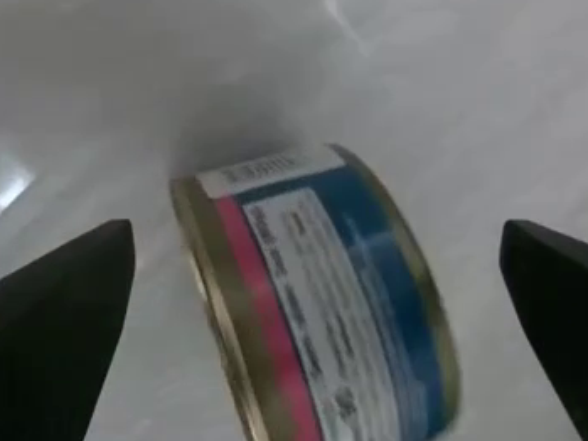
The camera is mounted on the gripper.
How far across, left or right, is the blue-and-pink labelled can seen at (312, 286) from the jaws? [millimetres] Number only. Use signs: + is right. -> -1
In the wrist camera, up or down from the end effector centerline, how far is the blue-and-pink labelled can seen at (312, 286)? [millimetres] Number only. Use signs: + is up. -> -8
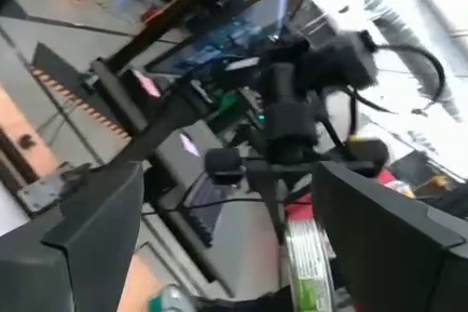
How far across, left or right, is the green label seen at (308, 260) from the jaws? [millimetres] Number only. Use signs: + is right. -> +98
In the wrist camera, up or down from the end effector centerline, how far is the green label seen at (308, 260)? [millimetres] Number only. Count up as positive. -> -182
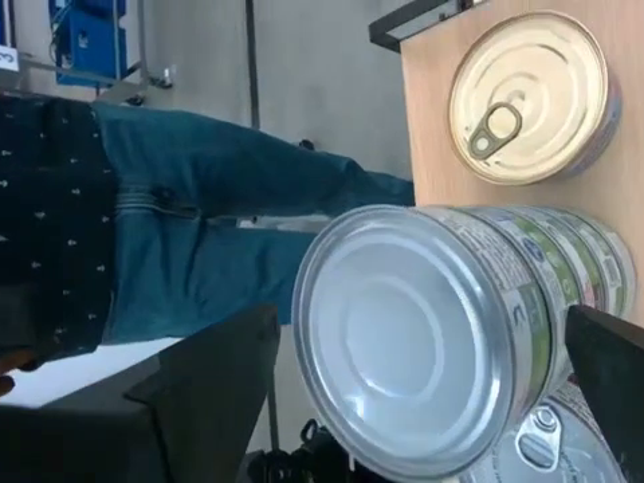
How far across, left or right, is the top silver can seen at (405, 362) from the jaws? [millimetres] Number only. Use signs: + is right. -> -5
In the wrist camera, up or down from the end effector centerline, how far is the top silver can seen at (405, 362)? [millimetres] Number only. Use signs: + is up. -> -20
